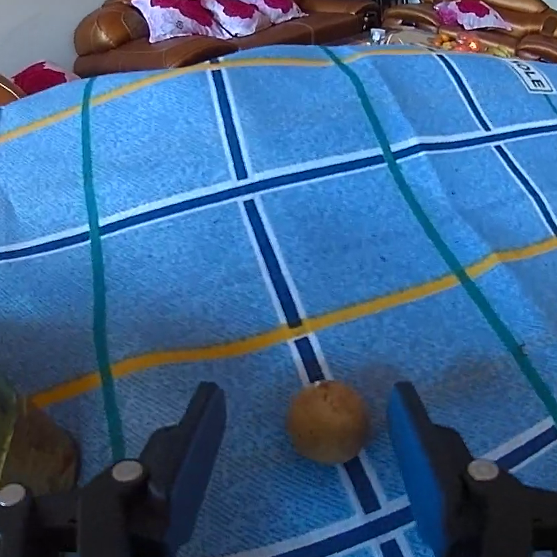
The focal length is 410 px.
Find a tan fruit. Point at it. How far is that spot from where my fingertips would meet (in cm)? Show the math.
Where the fingertips would meet: at (303, 396), depth: about 13.1 cm
Tan fruit: at (328, 421), depth: about 11.6 cm
Ahead = object depth - fingertip depth = 11.6 - 13.1 = -1.5 cm
Right of the fingertips: about 0.7 cm
Down from the fingertips: about 0.4 cm
Total distance = sqrt(ahead^2 + right^2 + down^2) = sqrt((-1.5)^2 + 0.7^2 + 0.4^2) = 1.7 cm
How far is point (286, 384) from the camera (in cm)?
14.1
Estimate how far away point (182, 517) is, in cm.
7.0
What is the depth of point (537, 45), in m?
2.20
